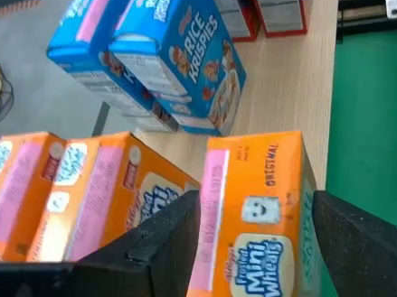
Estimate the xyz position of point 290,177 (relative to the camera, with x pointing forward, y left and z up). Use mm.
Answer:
(108, -35, -11)

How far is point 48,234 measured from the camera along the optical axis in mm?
139

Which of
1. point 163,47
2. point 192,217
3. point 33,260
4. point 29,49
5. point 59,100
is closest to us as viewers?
point 192,217

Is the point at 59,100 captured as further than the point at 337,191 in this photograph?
Yes

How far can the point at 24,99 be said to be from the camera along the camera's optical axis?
2.220 m

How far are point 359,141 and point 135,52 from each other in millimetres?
306

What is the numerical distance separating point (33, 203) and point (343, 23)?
0.448 m

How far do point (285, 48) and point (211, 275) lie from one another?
0.241 metres

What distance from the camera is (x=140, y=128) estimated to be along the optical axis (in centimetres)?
30.4

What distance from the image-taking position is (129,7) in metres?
0.184

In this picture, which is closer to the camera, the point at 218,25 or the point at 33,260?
the point at 33,260

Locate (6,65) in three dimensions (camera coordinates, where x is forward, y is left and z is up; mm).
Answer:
(2524, 1530, 668)

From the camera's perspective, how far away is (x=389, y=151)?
13.22 inches

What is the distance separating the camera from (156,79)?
19.9 centimetres

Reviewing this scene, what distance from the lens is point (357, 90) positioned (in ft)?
1.257

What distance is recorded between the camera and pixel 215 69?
227 millimetres

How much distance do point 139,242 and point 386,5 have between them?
49.3 centimetres

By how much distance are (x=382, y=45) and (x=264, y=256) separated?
422 millimetres

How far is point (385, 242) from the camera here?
0.062 metres

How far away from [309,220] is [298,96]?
159 millimetres

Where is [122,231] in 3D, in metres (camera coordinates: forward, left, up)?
(0.144, 0.036, -0.040)

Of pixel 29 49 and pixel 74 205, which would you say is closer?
pixel 74 205

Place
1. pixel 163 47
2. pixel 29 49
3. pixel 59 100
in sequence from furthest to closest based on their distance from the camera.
pixel 29 49 → pixel 59 100 → pixel 163 47
